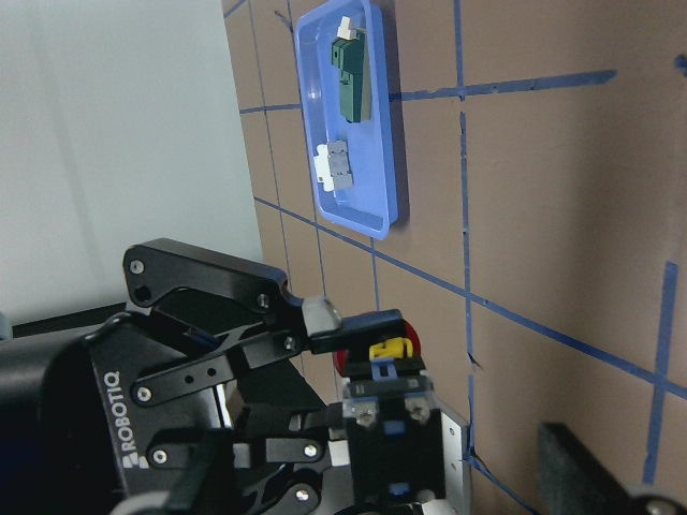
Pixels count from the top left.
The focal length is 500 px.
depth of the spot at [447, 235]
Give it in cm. 62.5 cm
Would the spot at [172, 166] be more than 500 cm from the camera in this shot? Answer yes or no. no
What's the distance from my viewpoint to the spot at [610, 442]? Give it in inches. 18.3 in
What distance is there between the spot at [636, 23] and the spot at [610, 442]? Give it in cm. 36.0 cm
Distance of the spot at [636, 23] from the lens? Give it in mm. 357 mm
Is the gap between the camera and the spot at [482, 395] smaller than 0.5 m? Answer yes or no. no
